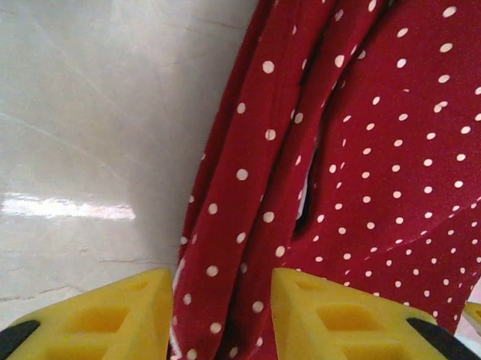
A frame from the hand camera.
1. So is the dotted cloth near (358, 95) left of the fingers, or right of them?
Right
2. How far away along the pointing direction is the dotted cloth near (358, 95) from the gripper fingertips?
5.6 cm
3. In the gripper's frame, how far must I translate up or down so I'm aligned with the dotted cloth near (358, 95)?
3.9 cm up
